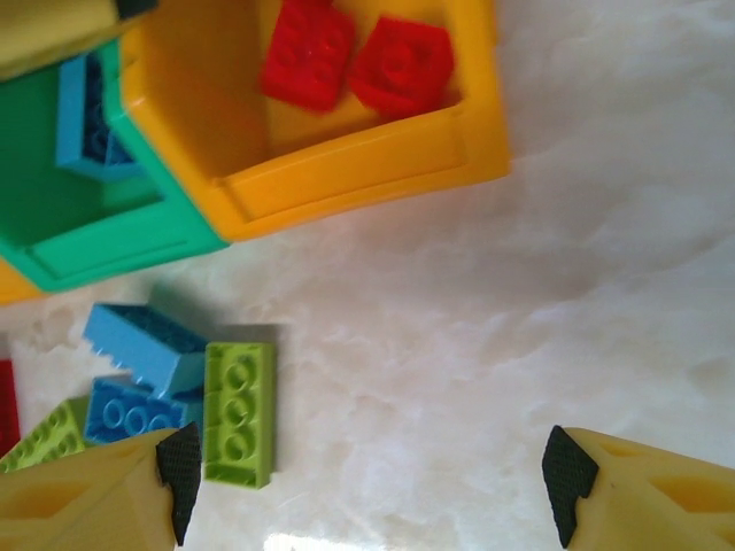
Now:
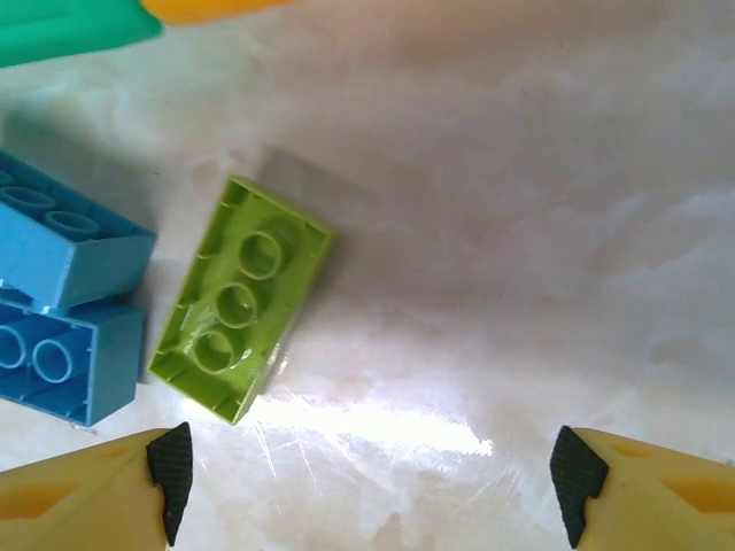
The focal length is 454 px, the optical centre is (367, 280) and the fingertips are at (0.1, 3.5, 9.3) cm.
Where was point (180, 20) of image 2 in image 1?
[239, 240]
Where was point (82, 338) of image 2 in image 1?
[177, 413]
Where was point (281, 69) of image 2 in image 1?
[296, 252]
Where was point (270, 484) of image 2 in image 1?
[288, 528]
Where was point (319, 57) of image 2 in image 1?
[316, 245]
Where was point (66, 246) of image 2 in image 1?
[175, 356]
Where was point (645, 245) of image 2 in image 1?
[512, 343]
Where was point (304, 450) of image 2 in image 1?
[310, 501]
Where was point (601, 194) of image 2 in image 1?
[480, 312]
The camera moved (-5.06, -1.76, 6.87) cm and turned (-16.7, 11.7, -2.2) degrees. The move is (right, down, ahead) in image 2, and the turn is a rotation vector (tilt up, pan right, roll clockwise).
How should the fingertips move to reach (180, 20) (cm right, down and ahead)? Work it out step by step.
Same point in image 1: (239, 240)
Lens distortion: small
Corrected for the turn = (239, 240) rotated by (16.7, -11.7, 2.2) degrees = (120, 80)
Parallax in x = 120 - 180 = -60 px
Pixels from centre = 120 - 367 = -247 px
Depth = (focal length · move right - pixels from centre · move ahead) / parallax = (454 · (-5.06) - (-247) · 6.87) / (-60) = (-2297.24 - (-1696.89)) / (-60) = -600.35 / (-60) = 10.0 cm
Right of the camera = (x - centre x) · depth / focal length = (180 - 367) · 10.0 / 454 = -4.1 cm
Down from the camera = (y - centre y) · depth / focal length = (20 - 280) · 10.0 / 454 = -5.7 cm
From the fingertips = (right, down, depth) - fingertips = (-4.1, -5.7, 10.0) - (0.1, 3.5, 9.3) = (-4.2, -9.2, 0.7) cm
Would the fingertips close on that exact spot? no
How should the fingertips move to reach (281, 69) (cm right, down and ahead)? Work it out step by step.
Same point in image 1: (296, 252)
Lens distortion: small
Corrected for the turn = (296, 252) rotated by (16.7, -11.7, 2.2) degrees = (191, 101)
Parallax in x = 191 - 281 = -90 px
Pixels from centre = 191 - 367 = -176 px
Depth = (focal length · move right - pixels from centre · move ahead) / parallax = (454 · (-5.06) - (-176) · 6.87) / (-90) = (-2297.24 - (-1209.12)) / (-90) = -1088.12 / (-90) = 12.1 cm
Right of the camera = (x - centre x) · depth / focal length = (281 - 367) · 12.1 / 454 = -2.3 cm
Down from the camera = (y - centre y) · depth / focal length = (69 - 280) · 12.1 / 454 = -5.6 cm
From the fingertips = (right, down, depth) - fingertips = (-2.3, -5.6, 12.1) - (0.1, 3.5, 9.3) = (-2.4, -9.1, 2.8) cm
Would the fingertips close on that exact spot? no
